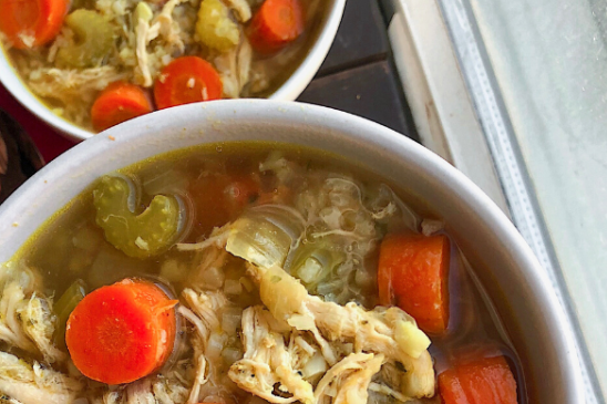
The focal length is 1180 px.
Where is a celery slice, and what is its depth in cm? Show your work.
Position in the image: (135, 224)
Edges: (92, 196), (175, 240)
Apparent size = sqrt((175 - 92)^2 + (240 - 196)^2) = 94 px
Real size: about 2.1 cm
Distance from the camera = focal length * real size / apparent size = 1180 * 2.1 / 94 = 26.4 cm
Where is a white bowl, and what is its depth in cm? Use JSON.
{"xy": [531, 344], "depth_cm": 25.6}
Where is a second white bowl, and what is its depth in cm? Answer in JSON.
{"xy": [73, 132], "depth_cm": 33.6}
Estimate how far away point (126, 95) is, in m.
0.34
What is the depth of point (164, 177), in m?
0.27
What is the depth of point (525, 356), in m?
0.26
